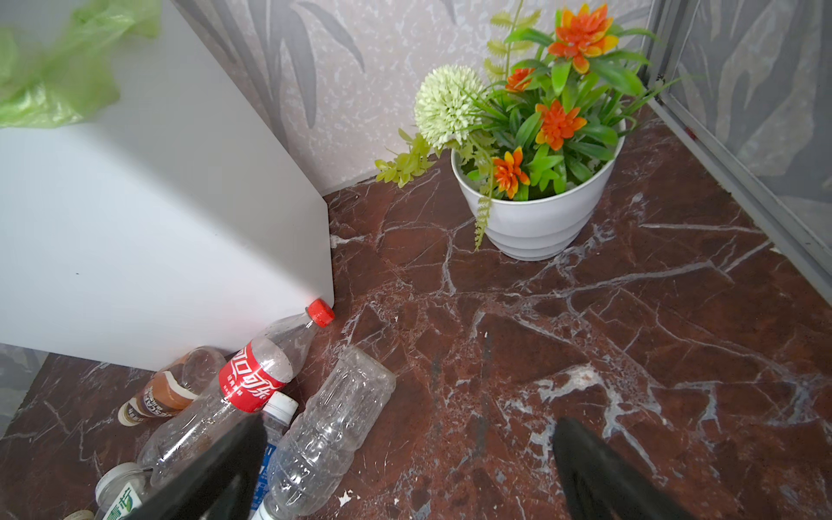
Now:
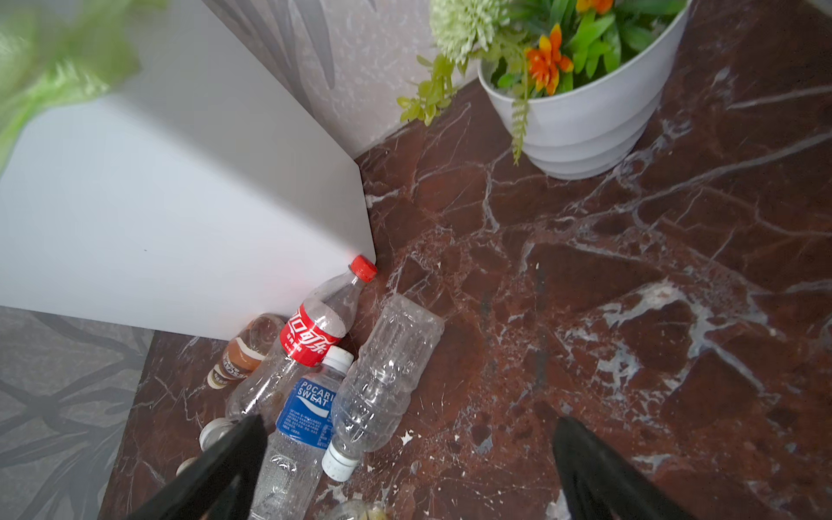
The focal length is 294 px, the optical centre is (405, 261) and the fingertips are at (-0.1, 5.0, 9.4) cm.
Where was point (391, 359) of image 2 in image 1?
[340, 417]
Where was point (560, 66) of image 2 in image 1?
[520, 179]
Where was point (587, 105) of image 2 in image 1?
[538, 213]
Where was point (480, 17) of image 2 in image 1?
[458, 119]
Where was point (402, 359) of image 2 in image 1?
[351, 416]
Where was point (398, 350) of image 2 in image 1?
[348, 408]
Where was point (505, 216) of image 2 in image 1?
[462, 282]
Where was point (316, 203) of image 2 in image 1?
[280, 243]
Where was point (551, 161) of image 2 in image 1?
[505, 244]
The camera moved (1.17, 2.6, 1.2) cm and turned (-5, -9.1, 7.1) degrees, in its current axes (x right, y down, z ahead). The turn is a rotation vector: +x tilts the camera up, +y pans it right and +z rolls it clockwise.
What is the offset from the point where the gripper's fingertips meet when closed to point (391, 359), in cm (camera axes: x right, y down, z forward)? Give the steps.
Same point in image 1: (340, 417)
Lens distortion: small, but non-square pixels can throw off triangulation
Depth by eye ≈ 25.4 cm
Right of the camera ≈ -1.1 cm
Down from the camera ≈ 7.9 cm
From the fingertips = (right, down, depth) - fingertips = (-1.1, 7.9, 25.4) - (-0.1, 5.0, 9.4) = (-1.0, 2.9, 16.0) cm
Between the fingers? no
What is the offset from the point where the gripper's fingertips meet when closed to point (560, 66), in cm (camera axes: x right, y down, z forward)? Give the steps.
Same point in image 1: (520, 179)
Lens distortion: small, but non-square pixels can throw off triangulation
Depth by eye ≈ 18.1 cm
Right of the camera ≈ 9.6 cm
Down from the camera ≈ -11.3 cm
From the fingertips = (right, down, depth) - fingertips = (9.6, -11.3, 18.1) - (-0.1, 5.0, 9.4) = (9.7, -16.3, 8.7) cm
Between the fingers? no
